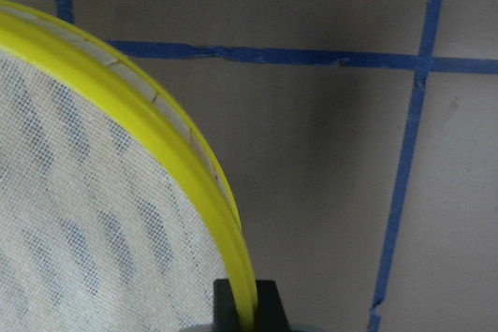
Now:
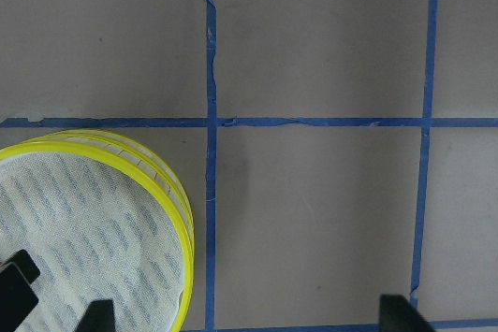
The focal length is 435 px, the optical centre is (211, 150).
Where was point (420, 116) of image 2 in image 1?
[415, 53]
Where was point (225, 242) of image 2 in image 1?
hidden
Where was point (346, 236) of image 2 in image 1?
[284, 231]
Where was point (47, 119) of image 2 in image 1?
out of view
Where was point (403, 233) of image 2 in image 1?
[370, 229]
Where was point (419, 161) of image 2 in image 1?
[405, 124]
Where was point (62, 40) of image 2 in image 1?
out of view
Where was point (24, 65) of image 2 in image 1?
out of view
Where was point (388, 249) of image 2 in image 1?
[344, 250]
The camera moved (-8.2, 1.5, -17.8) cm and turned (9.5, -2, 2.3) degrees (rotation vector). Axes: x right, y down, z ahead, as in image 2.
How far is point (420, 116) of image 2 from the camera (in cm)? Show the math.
In image 1: (415, 53)
Lens distortion: small
Corrected for the turn = (415, 53) rotated by (-9.5, 2, -2.3) degrees = (426, 117)
Shift in x = 426 - 420 = 6 px, too small to triangulate
Estimated depth ≈ 47.3 cm
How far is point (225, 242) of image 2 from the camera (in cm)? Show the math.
In image 1: hidden, so can't triangulate
Estimated depth ≈ 47.6 cm
